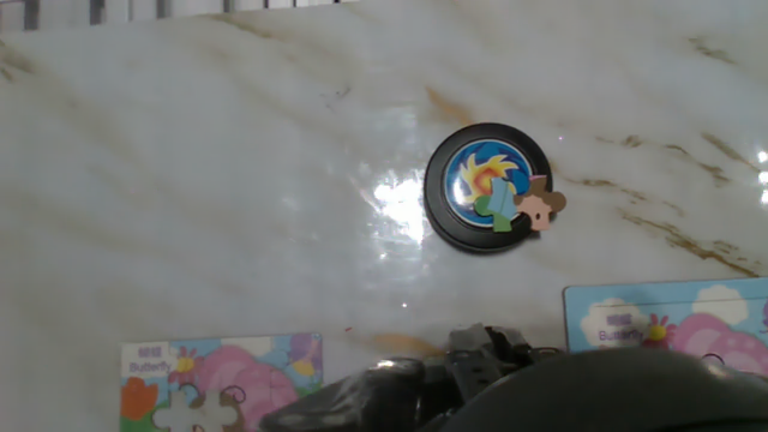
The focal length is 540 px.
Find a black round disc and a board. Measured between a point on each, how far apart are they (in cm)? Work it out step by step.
Black round disc: pixel (481, 186), depth ≈ 30.8 cm
Board: pixel (222, 378), depth ≈ 32.6 cm
Difference across the image ≈ 19.0 cm
Depth difference = 32.6 − 30.8 = 1.8 cm
Straight-line distance = √(difference across the image² + depth difference²) = √(19.0² + 1.8²) = 19.1 cm
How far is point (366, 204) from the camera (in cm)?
33.8
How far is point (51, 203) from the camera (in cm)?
34.5
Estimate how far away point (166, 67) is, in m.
0.352
